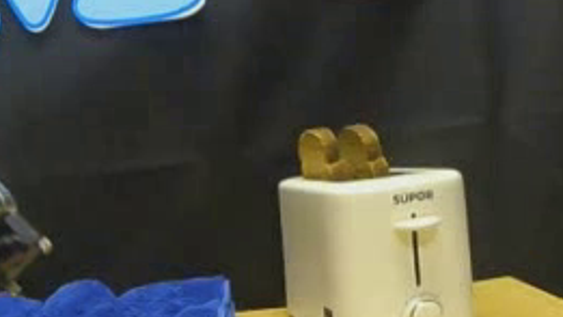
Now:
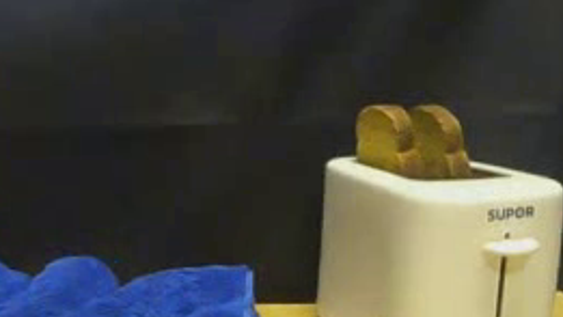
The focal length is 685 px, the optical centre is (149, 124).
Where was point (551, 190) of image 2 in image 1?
[449, 176]
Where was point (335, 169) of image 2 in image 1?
[285, 186]
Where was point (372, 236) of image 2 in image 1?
[313, 234]
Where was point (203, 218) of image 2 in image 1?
[186, 241]
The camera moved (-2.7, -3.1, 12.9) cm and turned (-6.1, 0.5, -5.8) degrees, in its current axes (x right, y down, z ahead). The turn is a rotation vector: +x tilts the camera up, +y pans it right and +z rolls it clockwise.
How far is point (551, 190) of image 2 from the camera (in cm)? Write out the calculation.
Same point in image 1: (449, 176)
Lens distortion: too large to triangulate
Estimated depth ≈ 38.6 cm
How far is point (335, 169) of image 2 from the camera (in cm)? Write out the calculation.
Same point in image 1: (285, 186)
Lens distortion: too large to triangulate
Estimated depth ≈ 55.4 cm
